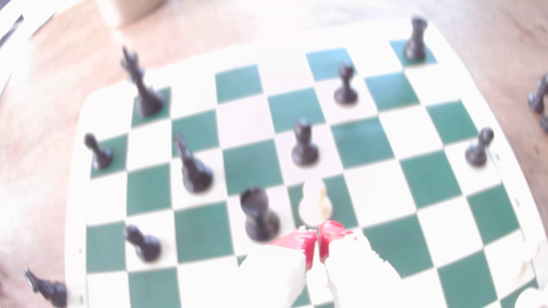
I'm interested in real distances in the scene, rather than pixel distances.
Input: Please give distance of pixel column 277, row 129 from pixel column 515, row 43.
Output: Approx. 11.1 in
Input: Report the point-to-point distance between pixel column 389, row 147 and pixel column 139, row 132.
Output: Approx. 7.2 in
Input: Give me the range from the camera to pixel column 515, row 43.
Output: Approx. 11.1 in
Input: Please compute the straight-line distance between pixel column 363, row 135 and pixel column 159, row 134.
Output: Approx. 5.7 in
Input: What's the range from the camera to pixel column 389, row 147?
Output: Approx. 8.7 in
